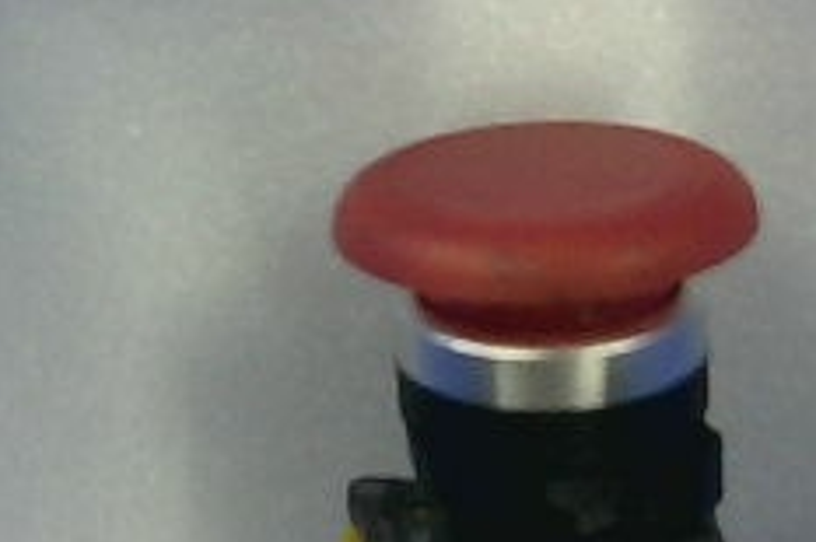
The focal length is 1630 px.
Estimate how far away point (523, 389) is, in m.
0.149
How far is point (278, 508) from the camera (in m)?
0.187
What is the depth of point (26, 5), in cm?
17.7
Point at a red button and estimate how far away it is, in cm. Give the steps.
Location: (530, 232)
Opposite edges: (334, 232), (754, 232)
Apparent size = 754 − 334 = 420 px
Physical size ≈ 4.1 cm
Distance = focal length × physical size ÷ apparent size = 1630 × 4.1 ÷ 420 = 15.9 cm
